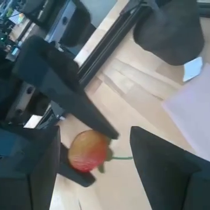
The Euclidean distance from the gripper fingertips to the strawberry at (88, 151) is 1.9 cm.
